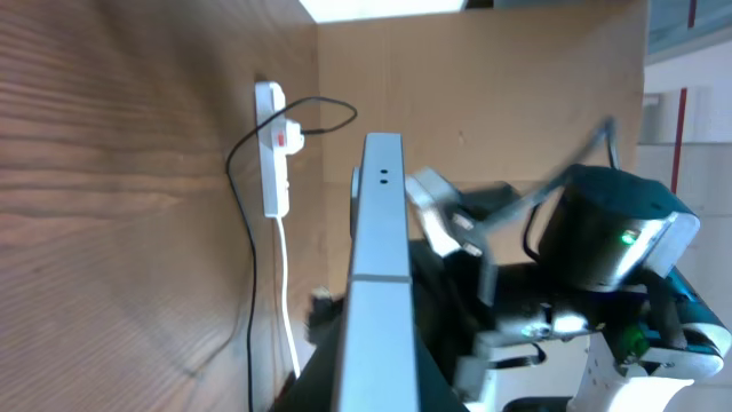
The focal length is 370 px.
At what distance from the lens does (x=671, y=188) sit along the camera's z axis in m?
2.849

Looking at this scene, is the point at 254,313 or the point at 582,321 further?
the point at 254,313

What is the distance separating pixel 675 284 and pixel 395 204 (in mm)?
253

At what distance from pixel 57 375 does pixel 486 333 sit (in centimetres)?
27.2

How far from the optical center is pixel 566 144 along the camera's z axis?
90.6 cm

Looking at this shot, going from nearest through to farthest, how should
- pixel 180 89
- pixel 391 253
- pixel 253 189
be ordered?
pixel 391 253 < pixel 180 89 < pixel 253 189

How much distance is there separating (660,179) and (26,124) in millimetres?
3661

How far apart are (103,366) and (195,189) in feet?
0.604

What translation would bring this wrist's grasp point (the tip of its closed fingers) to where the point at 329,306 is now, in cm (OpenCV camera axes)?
(-2.4, 3.0, 14.1)

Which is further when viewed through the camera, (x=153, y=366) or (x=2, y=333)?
(x=153, y=366)

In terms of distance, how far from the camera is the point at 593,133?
2.927 feet

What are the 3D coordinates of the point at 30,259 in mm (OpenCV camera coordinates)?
(-200, 31, 217)

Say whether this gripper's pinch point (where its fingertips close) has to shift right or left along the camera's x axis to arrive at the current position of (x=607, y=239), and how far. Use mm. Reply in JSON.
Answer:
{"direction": "right", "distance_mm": 135}

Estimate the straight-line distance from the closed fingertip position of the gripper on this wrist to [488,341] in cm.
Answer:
16.3

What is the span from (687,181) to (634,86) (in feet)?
9.068

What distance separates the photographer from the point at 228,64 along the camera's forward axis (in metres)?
0.471

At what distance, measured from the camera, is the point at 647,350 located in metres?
0.229

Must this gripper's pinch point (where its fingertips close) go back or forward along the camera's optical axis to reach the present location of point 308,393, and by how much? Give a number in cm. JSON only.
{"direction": "back", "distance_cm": 3.7}

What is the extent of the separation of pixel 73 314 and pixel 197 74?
0.262 meters

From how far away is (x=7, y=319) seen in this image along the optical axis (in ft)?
0.671

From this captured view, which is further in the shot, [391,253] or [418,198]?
[418,198]

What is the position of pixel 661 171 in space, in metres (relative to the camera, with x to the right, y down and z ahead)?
(2.296, -0.280, 2.884)

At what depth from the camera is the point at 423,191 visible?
209 mm

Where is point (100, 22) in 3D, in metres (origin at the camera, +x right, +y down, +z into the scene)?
(-0.196, -0.135, 0.268)

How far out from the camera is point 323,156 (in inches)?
39.83

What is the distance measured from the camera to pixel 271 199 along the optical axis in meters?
0.586

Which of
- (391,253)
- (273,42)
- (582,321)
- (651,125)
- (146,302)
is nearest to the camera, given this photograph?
(391,253)
